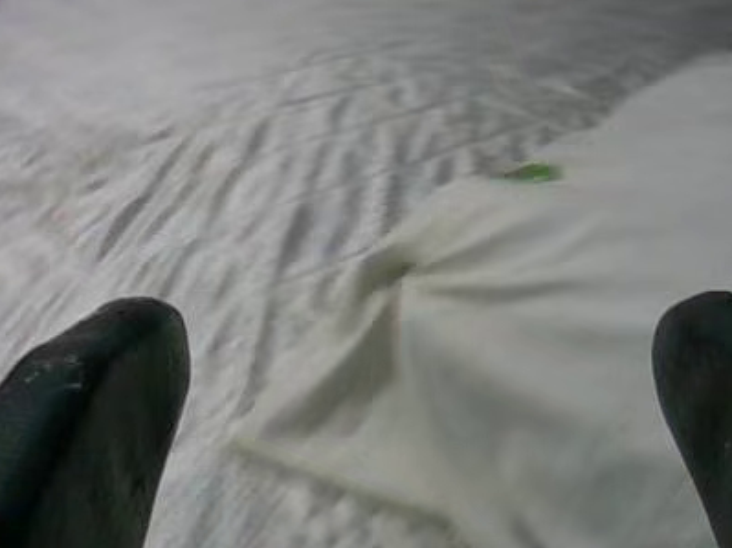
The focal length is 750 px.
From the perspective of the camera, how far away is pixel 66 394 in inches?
2.73

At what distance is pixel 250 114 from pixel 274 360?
0.394m

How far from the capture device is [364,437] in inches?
15.12

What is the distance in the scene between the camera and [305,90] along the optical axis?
837 millimetres

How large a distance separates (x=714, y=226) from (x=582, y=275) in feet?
0.191

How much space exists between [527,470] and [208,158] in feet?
1.561

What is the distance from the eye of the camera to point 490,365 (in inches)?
13.00

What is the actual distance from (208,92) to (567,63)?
42.6 cm

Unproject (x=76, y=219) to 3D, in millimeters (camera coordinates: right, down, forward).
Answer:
(-235, -45, 610)

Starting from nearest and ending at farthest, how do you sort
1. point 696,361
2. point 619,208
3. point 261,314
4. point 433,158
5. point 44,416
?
1. point 44,416
2. point 696,361
3. point 619,208
4. point 261,314
5. point 433,158

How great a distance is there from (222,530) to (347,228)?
0.288 m

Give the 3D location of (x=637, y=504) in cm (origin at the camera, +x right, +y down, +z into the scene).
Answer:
(10.5, 8.9, 28.5)

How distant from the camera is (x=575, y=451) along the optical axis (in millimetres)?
302

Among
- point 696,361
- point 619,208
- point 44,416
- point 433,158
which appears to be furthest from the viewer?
point 433,158

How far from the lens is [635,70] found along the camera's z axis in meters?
0.877

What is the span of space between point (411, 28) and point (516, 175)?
693 millimetres

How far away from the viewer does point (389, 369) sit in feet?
1.251

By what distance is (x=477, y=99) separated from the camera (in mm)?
809

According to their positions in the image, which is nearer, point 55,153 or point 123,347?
point 123,347

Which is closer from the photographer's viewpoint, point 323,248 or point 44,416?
point 44,416

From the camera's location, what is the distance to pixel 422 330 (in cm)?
35.9

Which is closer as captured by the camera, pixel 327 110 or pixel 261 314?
pixel 261 314

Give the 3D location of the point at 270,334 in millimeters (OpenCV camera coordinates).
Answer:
(-61, 39, 484)
